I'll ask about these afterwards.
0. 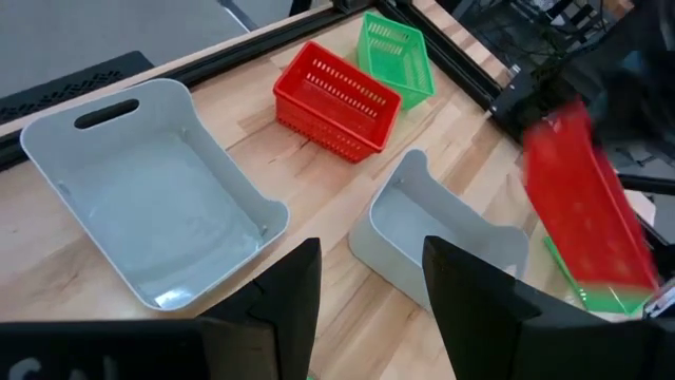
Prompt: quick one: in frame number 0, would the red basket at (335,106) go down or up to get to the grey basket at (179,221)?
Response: down

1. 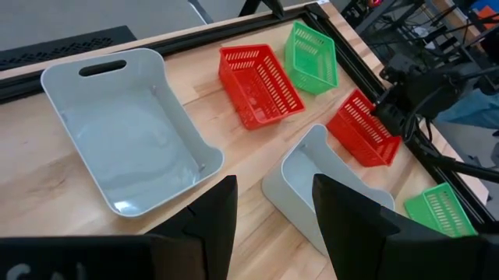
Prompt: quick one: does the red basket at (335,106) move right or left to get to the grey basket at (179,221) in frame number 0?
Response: left

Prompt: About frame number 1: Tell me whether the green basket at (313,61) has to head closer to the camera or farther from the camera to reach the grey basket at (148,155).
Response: closer

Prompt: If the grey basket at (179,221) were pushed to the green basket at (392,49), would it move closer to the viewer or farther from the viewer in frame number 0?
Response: farther

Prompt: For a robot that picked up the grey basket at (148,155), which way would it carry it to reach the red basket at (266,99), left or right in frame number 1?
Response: right

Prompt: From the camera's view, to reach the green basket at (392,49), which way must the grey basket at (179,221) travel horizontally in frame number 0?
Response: right

